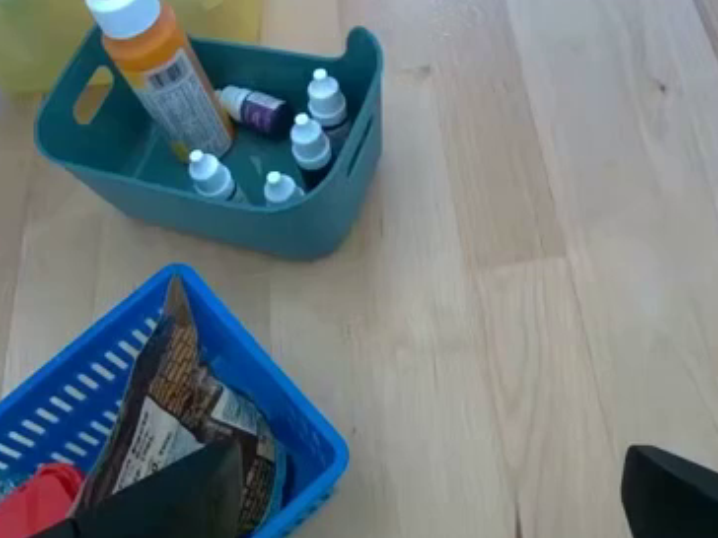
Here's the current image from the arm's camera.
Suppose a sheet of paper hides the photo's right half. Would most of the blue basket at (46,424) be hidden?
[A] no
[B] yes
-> A
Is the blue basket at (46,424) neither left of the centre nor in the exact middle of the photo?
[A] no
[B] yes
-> A
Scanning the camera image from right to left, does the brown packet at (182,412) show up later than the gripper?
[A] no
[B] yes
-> B
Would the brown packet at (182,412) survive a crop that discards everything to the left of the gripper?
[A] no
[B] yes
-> A
